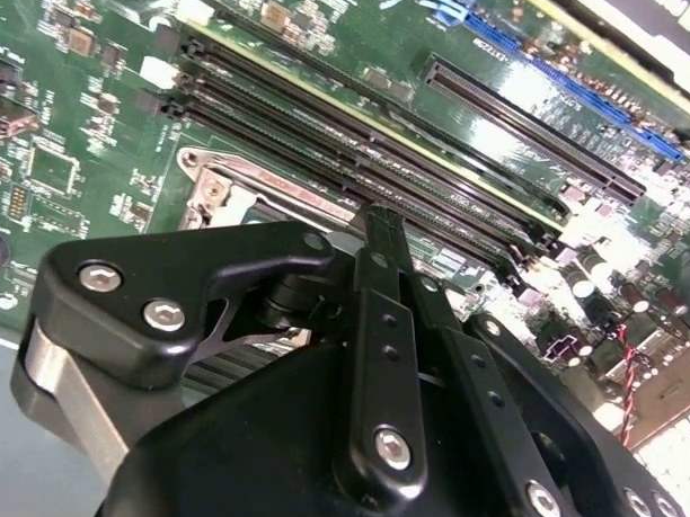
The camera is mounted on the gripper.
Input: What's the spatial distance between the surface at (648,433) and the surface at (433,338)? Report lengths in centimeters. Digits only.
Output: 14.2
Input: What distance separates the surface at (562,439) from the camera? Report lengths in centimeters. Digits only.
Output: 9.7
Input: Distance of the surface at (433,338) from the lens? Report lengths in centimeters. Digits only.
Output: 10.4
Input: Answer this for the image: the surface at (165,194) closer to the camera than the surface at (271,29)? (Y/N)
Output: N.
